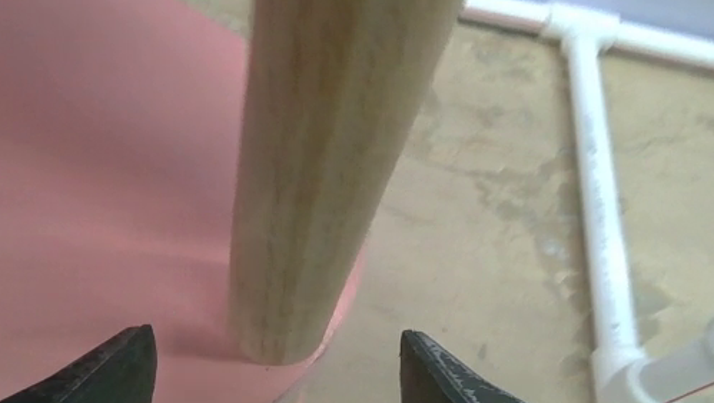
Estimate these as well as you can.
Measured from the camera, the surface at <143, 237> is 0.206 m away.
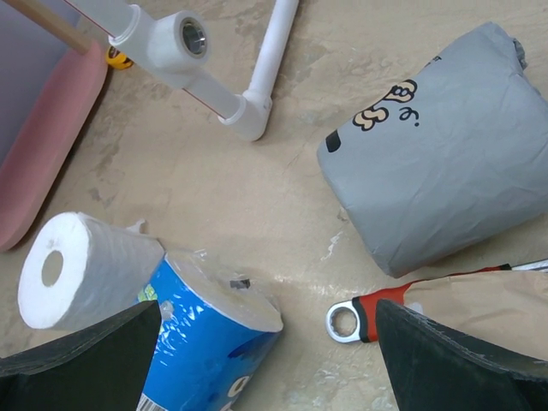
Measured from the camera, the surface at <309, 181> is 0.353 m away.
